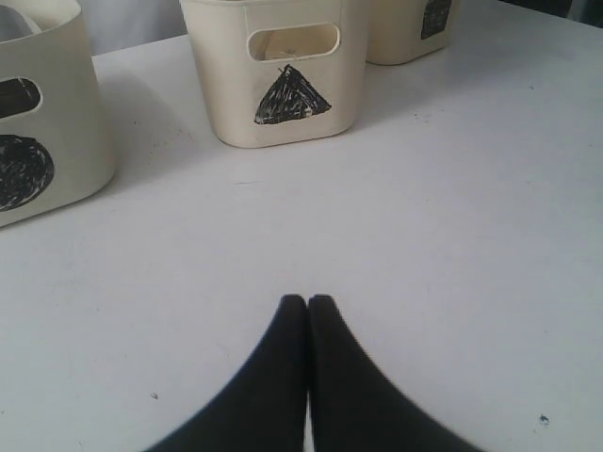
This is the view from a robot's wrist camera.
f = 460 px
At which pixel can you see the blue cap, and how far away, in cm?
Not in the image
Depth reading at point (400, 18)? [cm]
57.4 centimetres
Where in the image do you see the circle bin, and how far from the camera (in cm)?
(37, 140), 34.8 centimetres
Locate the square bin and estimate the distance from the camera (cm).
(411, 28), 58.9 centimetres
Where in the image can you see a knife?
No knife visible
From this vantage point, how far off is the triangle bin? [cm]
41.1 centimetres
